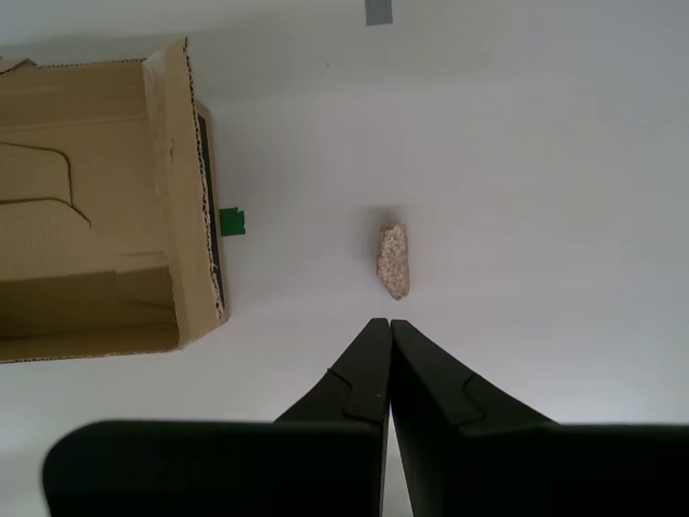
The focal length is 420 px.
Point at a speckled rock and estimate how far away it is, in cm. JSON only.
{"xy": [393, 264], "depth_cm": 35.9}
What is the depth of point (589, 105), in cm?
38.5
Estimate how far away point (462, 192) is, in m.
0.389
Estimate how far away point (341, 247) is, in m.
0.393
